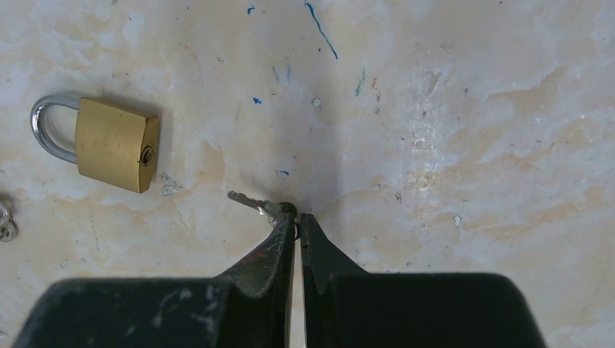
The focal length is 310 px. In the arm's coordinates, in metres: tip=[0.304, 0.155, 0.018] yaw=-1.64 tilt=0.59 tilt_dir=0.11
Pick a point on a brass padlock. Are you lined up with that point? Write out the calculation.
Brass padlock: at (114, 156)
Going straight down, the gripper lands at: (300, 216)
Error right in the picture ≈ -0.080 m
Error up in the picture ≈ 0.031 m
Picture right, in the arm's axes = (cos(yaw), sin(yaw)) = (cos(-1.64), sin(-1.64)) = (-0.069, -0.998)
Picture up, in the arm's axes = (-sin(yaw), cos(yaw)) = (0.998, -0.069)
Move = error right × picture right + error up × picture up = -0.080 × (-0.069, -0.998) + 0.031 × (0.998, -0.069) = (0.036, 0.078) m
Target = tip + move = (0.304, 0.155) + (0.036, 0.078) = (0.340, 0.233) m
Distance to move = √(0.036² + 0.078²) = 0.086 m
Lined up (within 0.02 m)? 0.086 ≥ 0.02, so no
